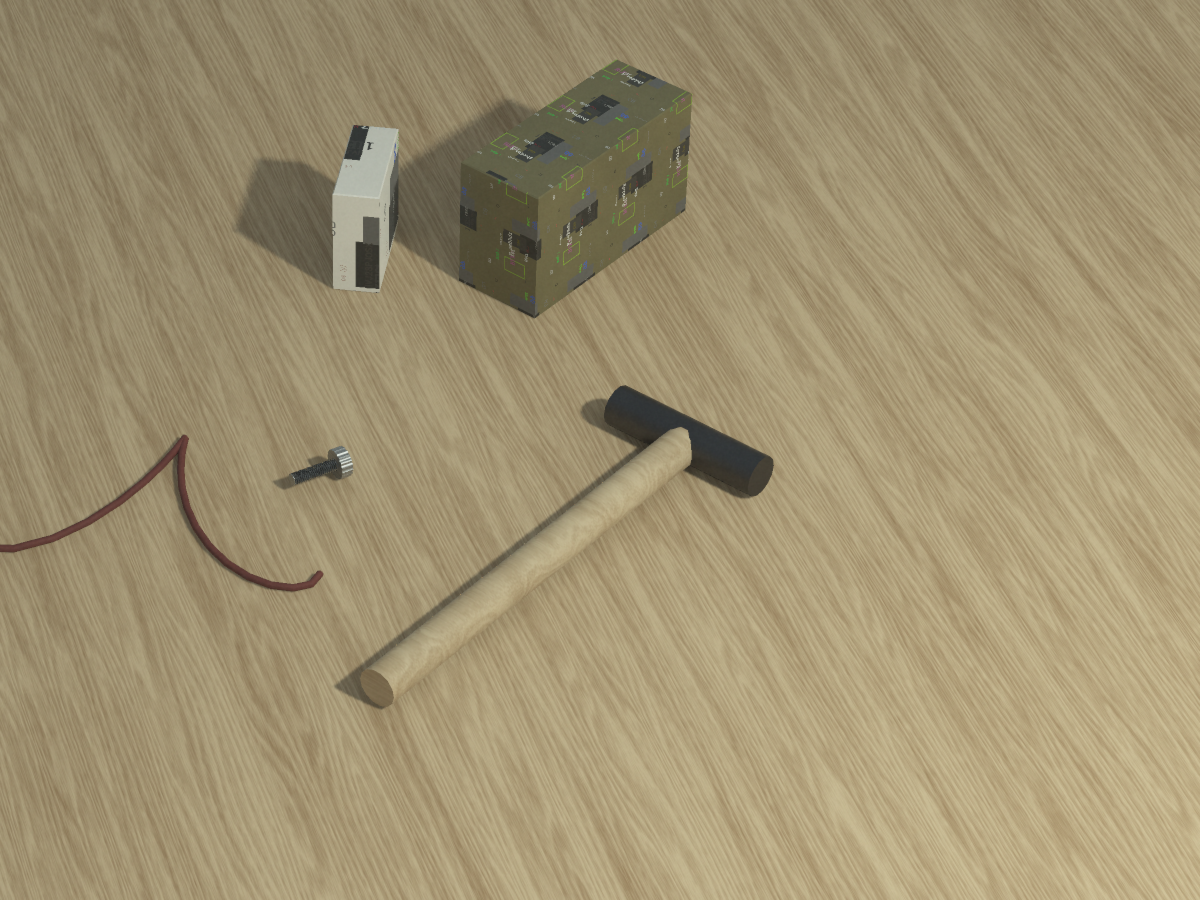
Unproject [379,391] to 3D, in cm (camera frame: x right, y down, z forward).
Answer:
(-13.8, -3.7, 240.6)

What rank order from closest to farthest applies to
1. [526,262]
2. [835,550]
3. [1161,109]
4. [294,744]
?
[294,744] → [835,550] → [526,262] → [1161,109]

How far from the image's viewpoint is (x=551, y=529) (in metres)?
2.266

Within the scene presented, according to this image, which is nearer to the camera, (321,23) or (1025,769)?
(1025,769)

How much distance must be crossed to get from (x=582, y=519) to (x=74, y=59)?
0.633 meters

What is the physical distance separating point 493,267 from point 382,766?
448 millimetres

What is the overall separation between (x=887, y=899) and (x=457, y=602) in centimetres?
31.6

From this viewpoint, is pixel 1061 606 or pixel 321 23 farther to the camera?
pixel 321 23

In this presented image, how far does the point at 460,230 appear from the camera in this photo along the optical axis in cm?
247.5

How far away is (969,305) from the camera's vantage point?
250.0cm

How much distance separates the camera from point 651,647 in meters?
2.225

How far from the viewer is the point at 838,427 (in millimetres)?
2394

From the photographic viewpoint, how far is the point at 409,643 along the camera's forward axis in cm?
218.2

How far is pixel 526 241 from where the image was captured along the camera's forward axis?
8.005 ft

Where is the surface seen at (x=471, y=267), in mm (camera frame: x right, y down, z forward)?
(-83, -118, 2486)

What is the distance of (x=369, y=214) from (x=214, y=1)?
377 mm

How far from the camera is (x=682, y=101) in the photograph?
2.509 meters
